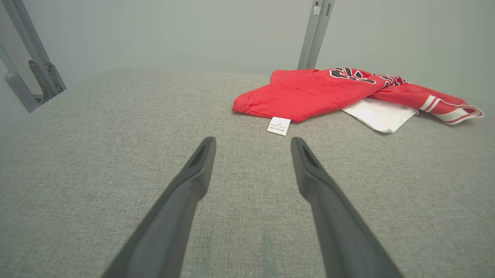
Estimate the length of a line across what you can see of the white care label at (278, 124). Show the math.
Actual size ≈ 2.5 cm
Opposite edges: (270, 122), (287, 127)
Size in the image = √((287 − 270)² + (127 − 122)²) = 18 px
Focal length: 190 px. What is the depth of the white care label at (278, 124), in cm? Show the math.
Depth = focal length × actual size ÷ size in the image = 190 × 2.5 ÷ 18 = 26.4 cm
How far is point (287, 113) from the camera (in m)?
0.272
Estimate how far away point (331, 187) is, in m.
0.073
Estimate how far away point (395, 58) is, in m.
0.704
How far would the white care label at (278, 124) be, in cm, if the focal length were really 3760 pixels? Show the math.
Depth = focal length × actual size ÷ size in the image = 3760 × 2.5 ÷ 18 = 522.2 cm
